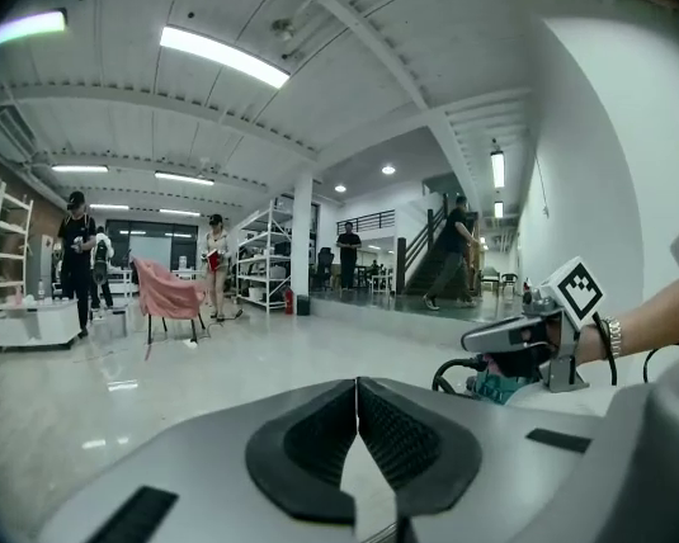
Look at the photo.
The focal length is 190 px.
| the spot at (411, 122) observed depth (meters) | 2.02 |
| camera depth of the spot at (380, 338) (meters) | 2.06 |
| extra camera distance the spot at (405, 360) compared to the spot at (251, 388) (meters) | 0.44 |
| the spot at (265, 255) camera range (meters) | 3.28 |
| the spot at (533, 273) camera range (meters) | 3.19 |
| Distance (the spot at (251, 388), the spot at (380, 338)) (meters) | 1.46 |
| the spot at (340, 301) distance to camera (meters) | 3.04 |
